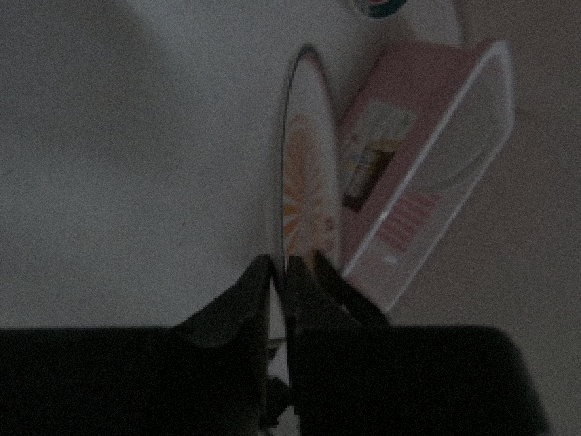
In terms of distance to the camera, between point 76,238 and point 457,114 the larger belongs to point 457,114.
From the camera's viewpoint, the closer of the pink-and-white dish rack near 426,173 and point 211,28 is point 211,28.
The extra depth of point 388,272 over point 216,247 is 23cm.
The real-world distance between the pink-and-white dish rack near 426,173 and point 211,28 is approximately 31cm.
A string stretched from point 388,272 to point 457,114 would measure 35cm.
